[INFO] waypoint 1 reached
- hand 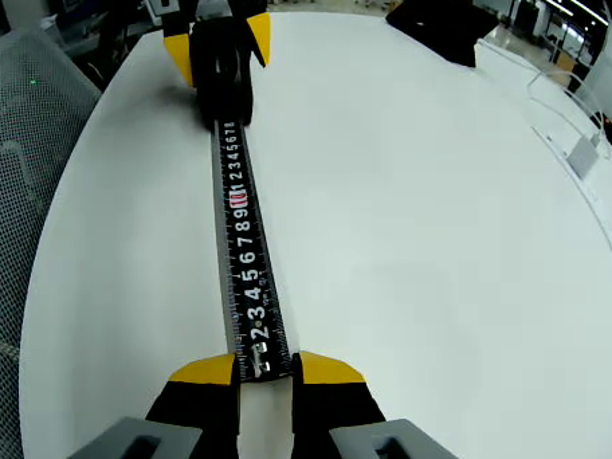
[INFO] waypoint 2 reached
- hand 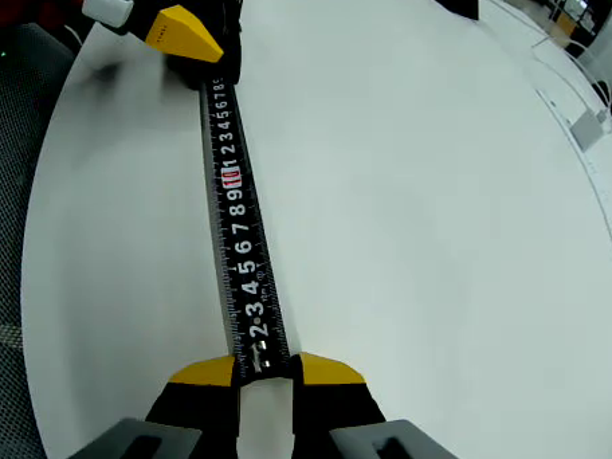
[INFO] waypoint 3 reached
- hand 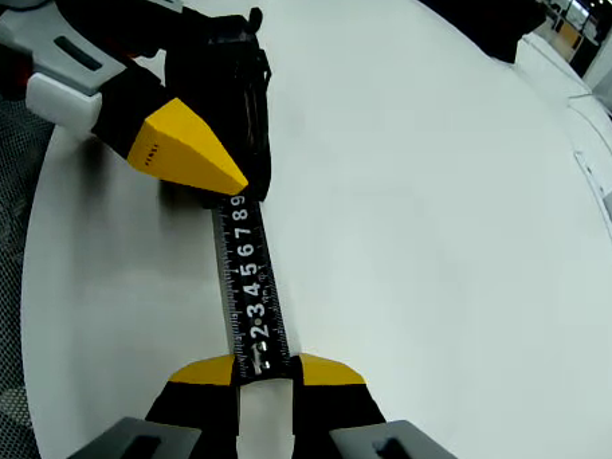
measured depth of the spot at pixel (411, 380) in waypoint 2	128 mm
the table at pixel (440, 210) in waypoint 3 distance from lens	168 mm
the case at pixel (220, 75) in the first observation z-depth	189 mm
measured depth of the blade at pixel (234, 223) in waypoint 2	128 mm
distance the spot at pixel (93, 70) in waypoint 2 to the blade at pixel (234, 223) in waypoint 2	254 mm
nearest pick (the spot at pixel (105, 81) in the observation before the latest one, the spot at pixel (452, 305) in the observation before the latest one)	the spot at pixel (452, 305) in the observation before the latest one
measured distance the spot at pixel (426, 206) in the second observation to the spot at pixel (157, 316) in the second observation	163 mm
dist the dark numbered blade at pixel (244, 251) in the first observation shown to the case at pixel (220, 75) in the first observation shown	139 mm
